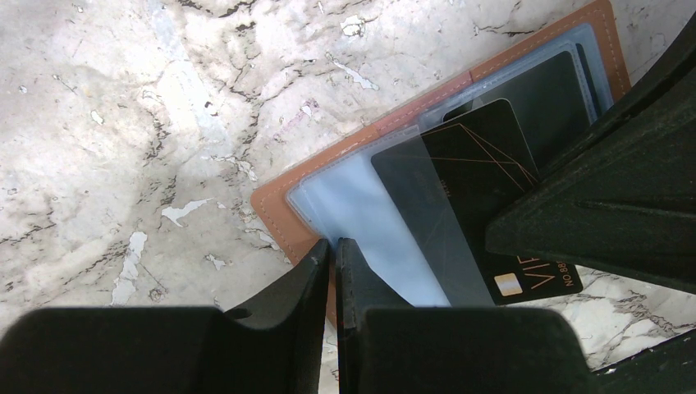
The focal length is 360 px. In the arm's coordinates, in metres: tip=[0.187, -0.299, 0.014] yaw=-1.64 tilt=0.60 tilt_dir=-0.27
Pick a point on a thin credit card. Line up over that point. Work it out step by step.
Thin credit card: at (455, 174)
Where the gripper would land: (332, 239)
Offset right in the picture ≈ 0.047 m
Offset up in the picture ≈ 0.030 m
Picture right, in the arm's axes = (cos(yaw), sin(yaw)) = (cos(-1.64), sin(-1.64)) = (-0.069, -0.998)
Picture up, in the arm's axes = (-sin(yaw), cos(yaw)) = (0.998, -0.069)
Move = offset right × picture right + offset up × picture up = 0.047 × (-0.069, -0.998) + 0.030 × (0.998, -0.069) = (0.027, -0.049) m
New position = tip + move = (0.187, -0.299) + (0.027, -0.049) = (0.214, -0.348) m
Distance to move = √(0.027² + (-0.049)²) = 0.056 m
Lined up before moving (within 0.02 m)? 0.056 ≥ 0.02, so no
